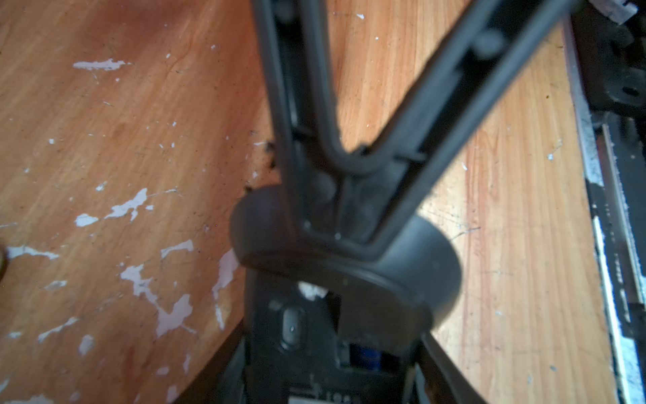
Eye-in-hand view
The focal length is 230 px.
[INFO] depth reading for the point at [129, 247]: 0.11 m
[INFO] 3D distance between the point at [563, 353] and the point at [573, 77]: 0.17 m
[INFO] the point at [525, 98] depth value: 0.15 m
[INFO] the point at [573, 77] distance to camera: 0.16 m
